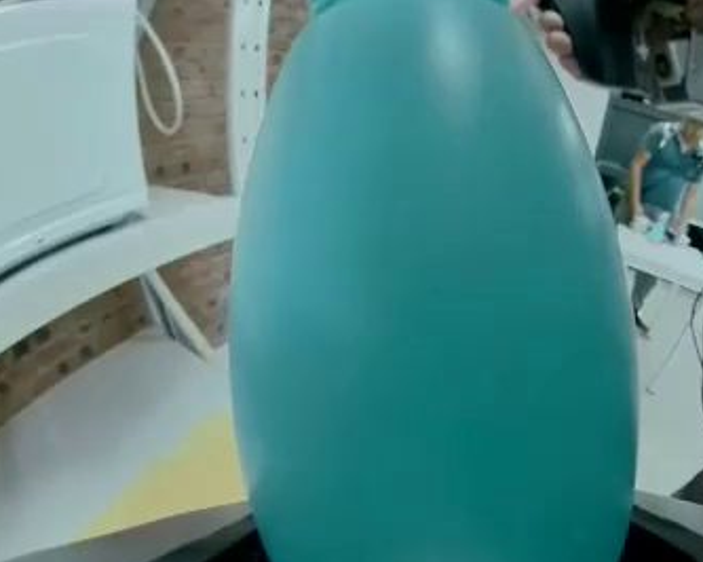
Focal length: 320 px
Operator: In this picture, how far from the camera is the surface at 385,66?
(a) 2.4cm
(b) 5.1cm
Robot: b
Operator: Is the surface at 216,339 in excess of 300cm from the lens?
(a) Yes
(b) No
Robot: b
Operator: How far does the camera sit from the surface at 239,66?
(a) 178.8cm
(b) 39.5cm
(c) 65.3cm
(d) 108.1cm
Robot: b
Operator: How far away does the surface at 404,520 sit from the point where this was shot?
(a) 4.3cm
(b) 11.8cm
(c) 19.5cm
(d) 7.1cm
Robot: a
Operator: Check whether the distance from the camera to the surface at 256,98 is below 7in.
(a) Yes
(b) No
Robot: b
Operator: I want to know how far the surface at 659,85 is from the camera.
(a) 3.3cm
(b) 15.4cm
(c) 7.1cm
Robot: b
